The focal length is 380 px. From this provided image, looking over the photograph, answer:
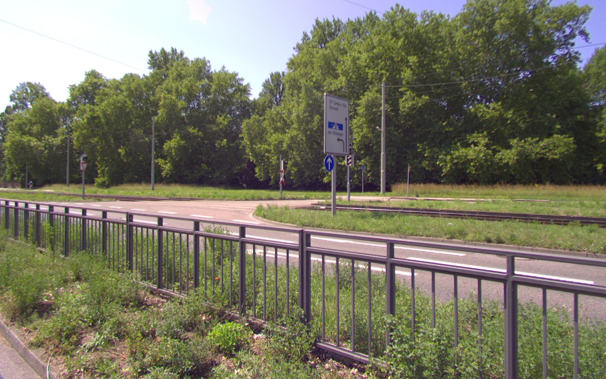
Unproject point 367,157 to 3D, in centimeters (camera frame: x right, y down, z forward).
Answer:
(729, -353, 4371)

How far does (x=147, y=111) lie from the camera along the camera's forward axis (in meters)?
68.3

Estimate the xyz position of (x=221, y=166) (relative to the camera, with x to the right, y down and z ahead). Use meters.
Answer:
(-13.82, -3.78, 63.05)

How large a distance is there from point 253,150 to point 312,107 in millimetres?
10927

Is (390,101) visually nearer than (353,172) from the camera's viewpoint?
No

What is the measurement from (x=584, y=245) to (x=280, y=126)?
1929 inches

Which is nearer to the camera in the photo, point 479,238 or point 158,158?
point 479,238

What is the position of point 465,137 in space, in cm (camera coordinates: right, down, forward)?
(1697, -536, 4101)

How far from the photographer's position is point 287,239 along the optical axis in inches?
430

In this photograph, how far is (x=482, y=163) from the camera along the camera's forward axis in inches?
1486

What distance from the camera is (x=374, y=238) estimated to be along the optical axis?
11.6m

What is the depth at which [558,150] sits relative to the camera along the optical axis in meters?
37.2

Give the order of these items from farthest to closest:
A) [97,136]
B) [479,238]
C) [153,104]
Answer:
1. [153,104]
2. [97,136]
3. [479,238]

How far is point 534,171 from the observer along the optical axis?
39.1 metres

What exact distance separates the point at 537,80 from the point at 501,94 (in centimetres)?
474

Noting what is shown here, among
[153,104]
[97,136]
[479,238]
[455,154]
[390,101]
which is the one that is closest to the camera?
[479,238]

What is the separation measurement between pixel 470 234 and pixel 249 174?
60185 mm

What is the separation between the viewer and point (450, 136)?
41995 millimetres

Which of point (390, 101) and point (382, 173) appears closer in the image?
point (382, 173)

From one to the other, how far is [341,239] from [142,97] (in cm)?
6554

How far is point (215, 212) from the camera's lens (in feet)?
64.2

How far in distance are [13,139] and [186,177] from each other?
3771 centimetres

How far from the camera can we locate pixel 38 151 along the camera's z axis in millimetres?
75168
